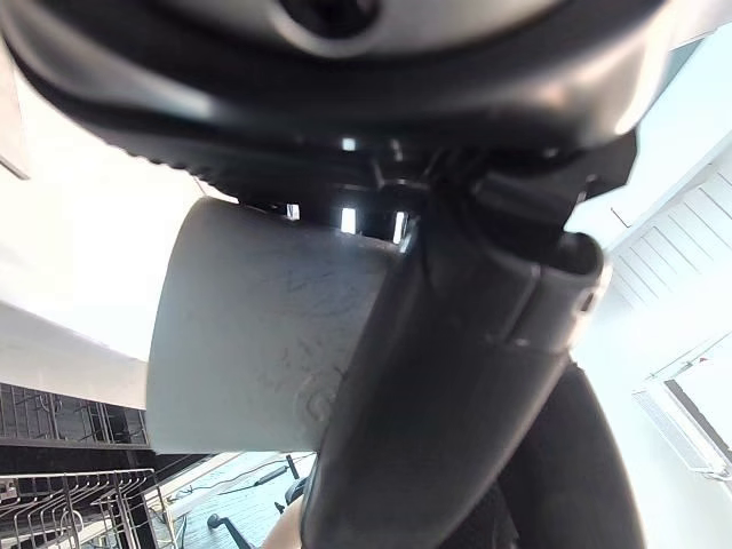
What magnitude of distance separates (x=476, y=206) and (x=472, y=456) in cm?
4.8

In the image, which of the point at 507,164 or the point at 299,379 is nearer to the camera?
the point at 507,164

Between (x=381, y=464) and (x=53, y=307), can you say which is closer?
(x=381, y=464)

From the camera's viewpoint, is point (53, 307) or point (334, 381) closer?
point (334, 381)

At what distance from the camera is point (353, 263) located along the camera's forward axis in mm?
81

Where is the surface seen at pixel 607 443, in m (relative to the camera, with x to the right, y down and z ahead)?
(0.054, 0.037, 0.083)

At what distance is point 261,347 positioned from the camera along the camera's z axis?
7.7 cm

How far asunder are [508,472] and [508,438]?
20 millimetres

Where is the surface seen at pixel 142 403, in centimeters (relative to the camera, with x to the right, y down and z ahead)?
(-13.3, 6.4, 19.3)

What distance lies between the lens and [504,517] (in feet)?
0.263

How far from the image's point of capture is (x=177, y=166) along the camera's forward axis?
62mm

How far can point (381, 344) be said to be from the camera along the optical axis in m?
0.064

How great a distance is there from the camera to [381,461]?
6.9 centimetres

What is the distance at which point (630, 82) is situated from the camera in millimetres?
49

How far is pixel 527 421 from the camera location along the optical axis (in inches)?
2.61

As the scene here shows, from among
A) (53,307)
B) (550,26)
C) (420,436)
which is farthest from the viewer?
(53,307)

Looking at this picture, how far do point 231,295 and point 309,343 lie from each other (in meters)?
0.020

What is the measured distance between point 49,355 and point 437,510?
0.154 meters

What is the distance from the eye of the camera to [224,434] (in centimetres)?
7.9

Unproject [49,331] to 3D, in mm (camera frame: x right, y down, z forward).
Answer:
(-123, 16, 128)

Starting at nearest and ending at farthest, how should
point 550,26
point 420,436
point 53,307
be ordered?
point 550,26 → point 420,436 → point 53,307

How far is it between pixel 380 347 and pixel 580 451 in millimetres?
55
